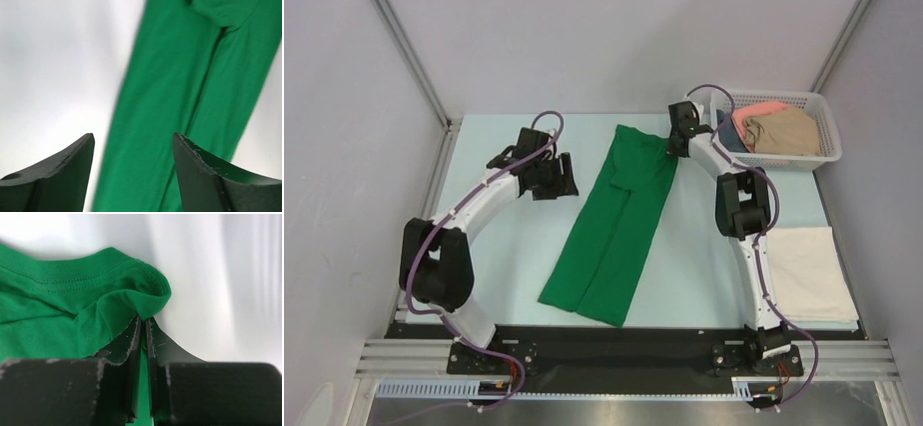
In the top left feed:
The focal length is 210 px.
Euclidean the surface at (261, 61)–the green t-shirt at pixel (186, 118) (millimeters): 143
the surface at (255, 158) range from camera (millimeters): 379
depth reading for the surface at (261, 61) (millimeters): 309
camera-to-green t-shirt at pixel (186, 118) distance (millimeters): 288
